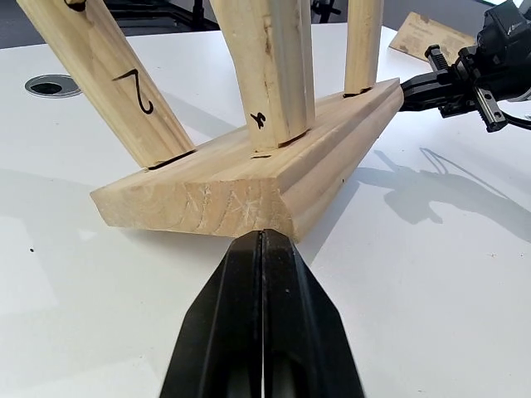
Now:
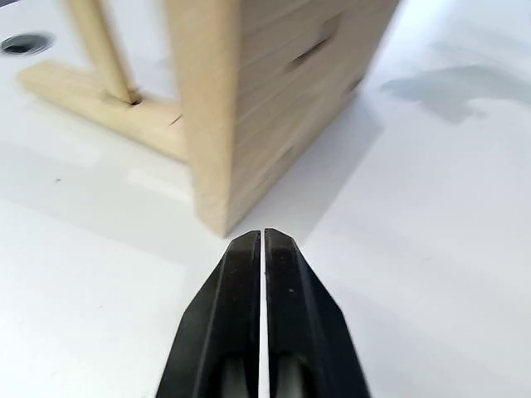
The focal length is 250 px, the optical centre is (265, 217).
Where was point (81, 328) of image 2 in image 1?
out of view
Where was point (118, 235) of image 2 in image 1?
[75, 342]
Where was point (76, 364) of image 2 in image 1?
out of view
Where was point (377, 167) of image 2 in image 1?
[382, 290]
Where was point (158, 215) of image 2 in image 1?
[130, 321]
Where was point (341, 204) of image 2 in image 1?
hidden
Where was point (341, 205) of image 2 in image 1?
hidden
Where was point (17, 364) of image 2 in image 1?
out of view
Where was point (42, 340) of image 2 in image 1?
out of view
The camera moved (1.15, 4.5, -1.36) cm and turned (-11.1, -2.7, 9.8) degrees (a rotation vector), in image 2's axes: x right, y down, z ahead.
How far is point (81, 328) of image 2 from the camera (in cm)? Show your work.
Match in image 1: out of view, so can't triangulate
Depth by eye ≈ 13.5 cm
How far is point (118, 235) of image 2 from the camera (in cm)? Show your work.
Match in image 1: (75, 342)
Lens distortion: small
Corrected for the turn = (75, 342) rotated by (11.1, 2.7, -9.8) degrees = (124, 309)
Parallax in y = 309 − 235 = 74 px
Pixels from centre = 309 − 217 = 92 px
Depth = (focal length × move down − pixels from centre × move ahead) / parallax = (250 × 4.5 − 92 × (-1.36)) / 74 = (1125 − (-125.12)) / 74 = 1250.12 / 74 = 16.9 cm
